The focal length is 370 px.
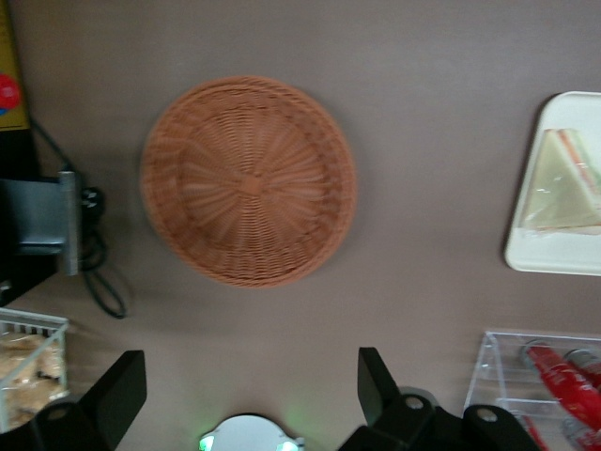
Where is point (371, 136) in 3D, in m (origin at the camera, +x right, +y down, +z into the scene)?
(0.098, -0.134, 0.522)

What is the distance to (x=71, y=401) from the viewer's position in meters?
0.107

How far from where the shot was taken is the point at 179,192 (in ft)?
1.784

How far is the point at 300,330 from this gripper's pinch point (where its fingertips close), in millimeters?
484

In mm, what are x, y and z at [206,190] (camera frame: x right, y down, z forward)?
(-145, -60, 546)

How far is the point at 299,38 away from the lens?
485 mm

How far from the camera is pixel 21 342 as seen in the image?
61.8 centimetres

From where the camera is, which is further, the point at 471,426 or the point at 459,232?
the point at 459,232

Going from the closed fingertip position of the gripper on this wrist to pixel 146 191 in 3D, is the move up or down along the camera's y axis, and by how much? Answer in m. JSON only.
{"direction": "up", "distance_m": 0.107}

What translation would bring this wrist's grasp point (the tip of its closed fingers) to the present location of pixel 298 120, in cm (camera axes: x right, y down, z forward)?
(0.5, -20.2, 33.3)

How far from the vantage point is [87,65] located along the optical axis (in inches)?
19.90

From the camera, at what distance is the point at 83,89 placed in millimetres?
516

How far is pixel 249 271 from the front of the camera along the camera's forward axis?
1.829 feet

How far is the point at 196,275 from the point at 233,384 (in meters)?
0.229

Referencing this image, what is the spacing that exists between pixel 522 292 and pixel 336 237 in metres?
0.333

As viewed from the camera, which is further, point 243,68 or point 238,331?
point 238,331

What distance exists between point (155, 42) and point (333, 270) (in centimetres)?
41.9

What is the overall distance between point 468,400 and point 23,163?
2.735ft

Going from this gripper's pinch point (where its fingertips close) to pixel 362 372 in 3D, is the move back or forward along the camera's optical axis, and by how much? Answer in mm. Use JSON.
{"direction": "back", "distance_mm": 25}

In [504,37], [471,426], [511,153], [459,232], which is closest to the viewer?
[471,426]

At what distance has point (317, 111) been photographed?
0.464 metres

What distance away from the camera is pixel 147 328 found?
0.643 metres

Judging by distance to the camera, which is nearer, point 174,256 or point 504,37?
point 504,37

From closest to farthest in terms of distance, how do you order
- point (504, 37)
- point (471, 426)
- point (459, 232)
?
point (471, 426) → point (504, 37) → point (459, 232)

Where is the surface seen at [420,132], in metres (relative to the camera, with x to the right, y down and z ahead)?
(0.167, -0.139, 0.518)

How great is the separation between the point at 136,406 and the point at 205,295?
496 mm

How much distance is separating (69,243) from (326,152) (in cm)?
38.2
